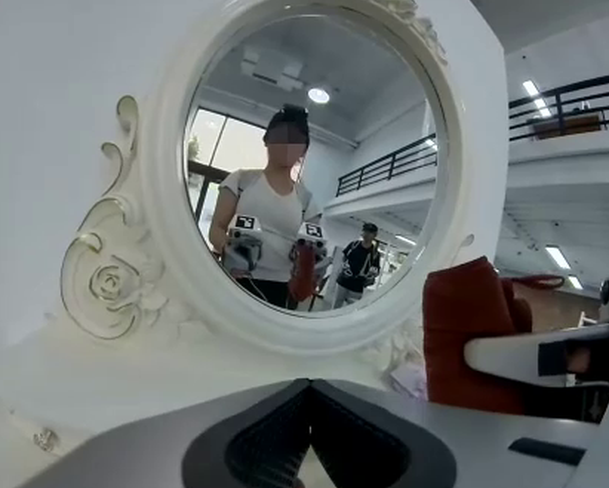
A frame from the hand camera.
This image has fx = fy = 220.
The point at (249, 309) has a depth from the camera of 0.28 m.
The point at (354, 335) has a depth from the camera of 0.32 m.
In camera coordinates, the point at (163, 189) has a depth of 0.24 m.
The range from the camera to the point at (194, 103) is 0.27 m.
Checking the point at (371, 353) against the point at (495, 248), the one with less depth is the point at (371, 353).
A straight line from the point at (495, 248) to the point at (371, 353) would be 0.46 m long.
The point at (194, 103) lies at a distance from the point at (443, 100) of about 0.45 m.
